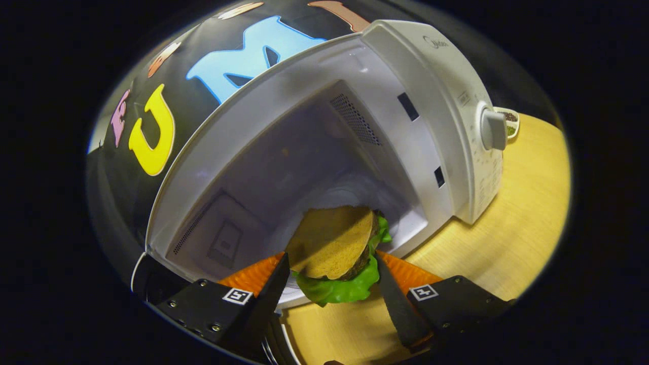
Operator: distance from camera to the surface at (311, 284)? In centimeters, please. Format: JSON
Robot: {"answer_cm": 11.2}
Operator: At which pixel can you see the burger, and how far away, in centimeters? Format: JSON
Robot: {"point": [336, 248], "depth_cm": 12.2}
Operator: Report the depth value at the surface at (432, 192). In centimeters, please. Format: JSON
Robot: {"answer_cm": 13.0}
